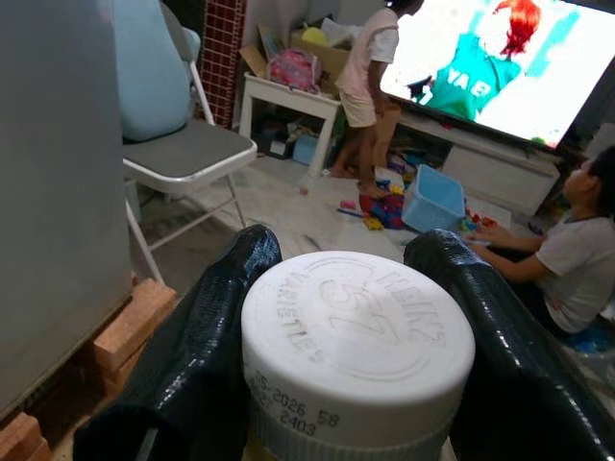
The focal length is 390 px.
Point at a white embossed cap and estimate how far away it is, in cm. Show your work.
Pixel: (359, 346)
Edges: (244, 356), (473, 356)
Size in pixels = 473 - 244 = 229 px
Physical size ≈ 3.4 cm
Distance = focal length * physical size / size in pixels = 390 * 3.4 / 229 = 5.8 cm
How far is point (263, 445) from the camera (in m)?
0.067
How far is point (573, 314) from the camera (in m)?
1.270
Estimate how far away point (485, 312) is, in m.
0.062
